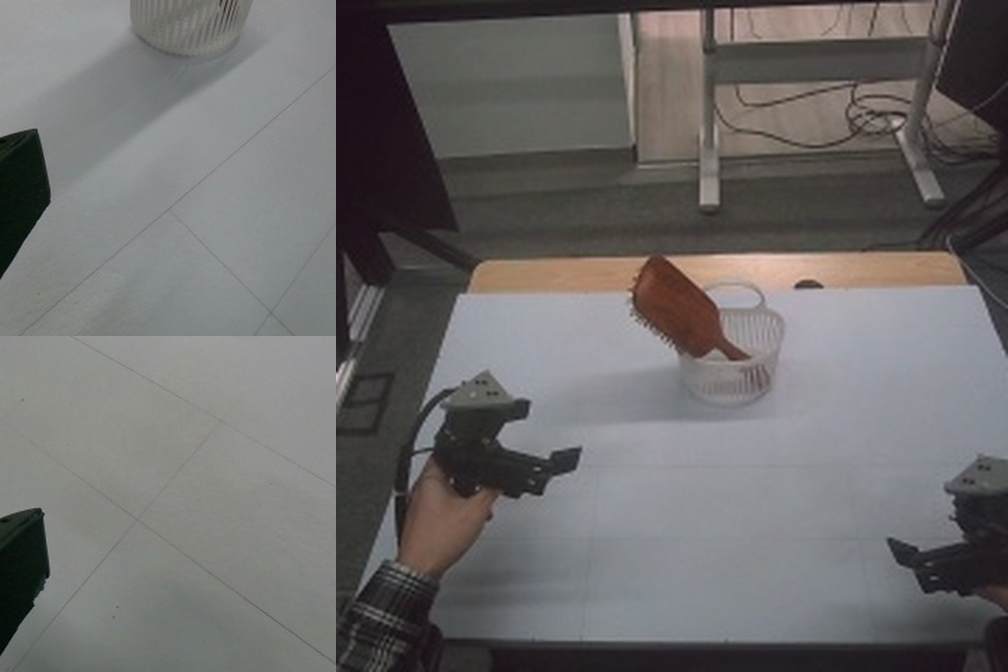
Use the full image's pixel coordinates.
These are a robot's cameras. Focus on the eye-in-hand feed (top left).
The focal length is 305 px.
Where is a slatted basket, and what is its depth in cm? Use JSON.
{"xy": [191, 22], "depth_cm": 26.4}
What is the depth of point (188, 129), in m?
0.254
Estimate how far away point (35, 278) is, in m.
0.179
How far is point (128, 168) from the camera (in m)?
0.226
